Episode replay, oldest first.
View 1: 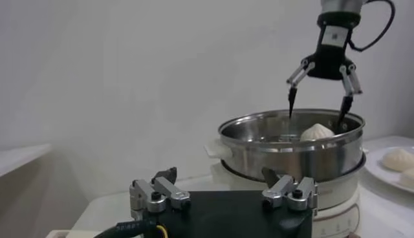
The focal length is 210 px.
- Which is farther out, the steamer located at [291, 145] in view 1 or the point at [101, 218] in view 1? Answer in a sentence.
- That's the point at [101, 218] in view 1.
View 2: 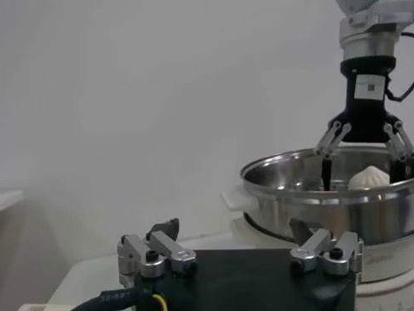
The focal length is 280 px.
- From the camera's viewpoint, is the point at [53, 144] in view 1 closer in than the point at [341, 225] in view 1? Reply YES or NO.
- NO.
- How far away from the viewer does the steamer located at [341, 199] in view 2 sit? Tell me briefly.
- 323 mm.
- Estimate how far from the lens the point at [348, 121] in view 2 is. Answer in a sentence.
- The point at [348, 121] in view 2 sits about 368 mm away.
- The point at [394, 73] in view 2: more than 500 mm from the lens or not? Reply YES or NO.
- YES.
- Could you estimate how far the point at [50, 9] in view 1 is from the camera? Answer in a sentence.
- It's about 585 mm away.
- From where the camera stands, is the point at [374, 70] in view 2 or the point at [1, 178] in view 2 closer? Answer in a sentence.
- The point at [374, 70] in view 2 sits closer.
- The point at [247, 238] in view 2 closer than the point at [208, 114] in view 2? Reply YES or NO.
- YES.
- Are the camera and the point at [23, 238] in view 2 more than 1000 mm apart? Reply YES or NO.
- NO.
